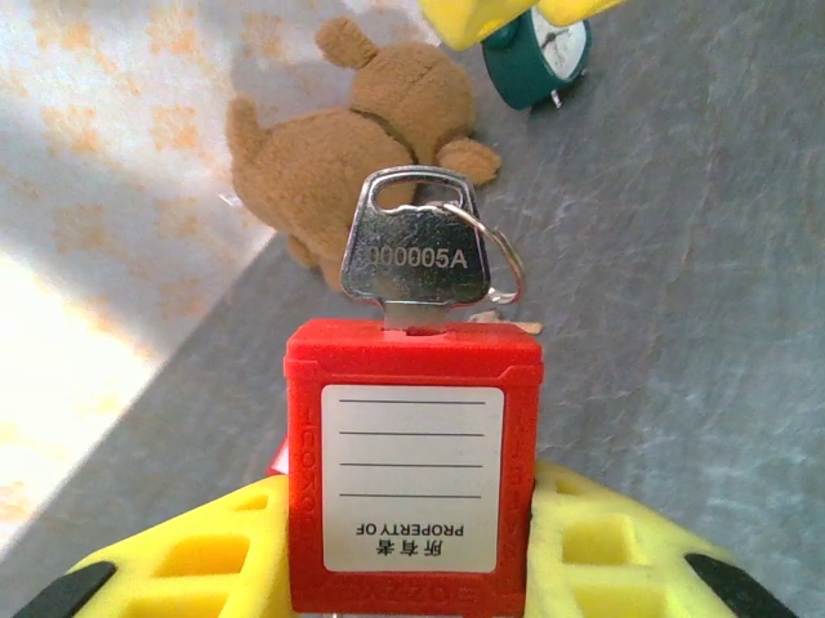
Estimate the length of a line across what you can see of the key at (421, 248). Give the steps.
Actual size ≈ 2.2 cm
Edges: (347, 248), (484, 248)
Size in pixels = 484 - 347 = 137 px
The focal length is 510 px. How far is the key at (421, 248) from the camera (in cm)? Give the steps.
Depth = focal length · actual size / size in pixels = 510 · 2.2 / 137 = 8.2 cm
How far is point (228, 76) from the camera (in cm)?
55.2
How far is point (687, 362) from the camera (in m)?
0.25
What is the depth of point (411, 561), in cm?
7.6
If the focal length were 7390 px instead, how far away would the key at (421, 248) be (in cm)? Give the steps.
Depth = focal length · actual size / size in pixels = 7390 · 2.2 / 137 = 118.7 cm
